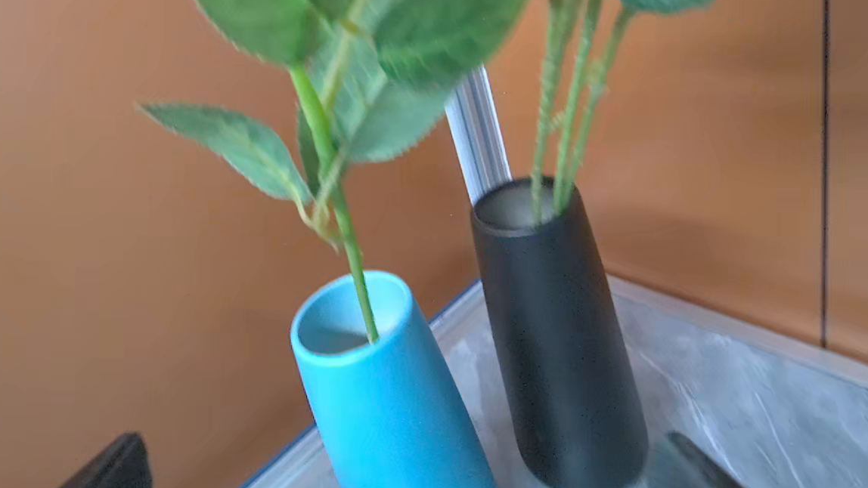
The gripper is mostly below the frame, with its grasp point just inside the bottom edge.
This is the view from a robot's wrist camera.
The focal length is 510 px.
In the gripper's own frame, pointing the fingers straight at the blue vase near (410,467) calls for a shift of 0.6 cm to the right and 16.5 cm down.
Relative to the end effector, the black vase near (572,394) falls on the right.
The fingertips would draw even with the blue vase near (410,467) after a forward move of 11.4 cm.
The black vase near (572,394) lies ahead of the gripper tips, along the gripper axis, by 17.8 cm.
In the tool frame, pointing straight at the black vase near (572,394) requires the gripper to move down.
